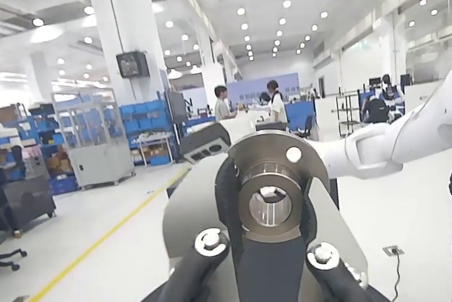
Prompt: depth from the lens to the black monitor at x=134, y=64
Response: Roughly 499.5 centimeters.

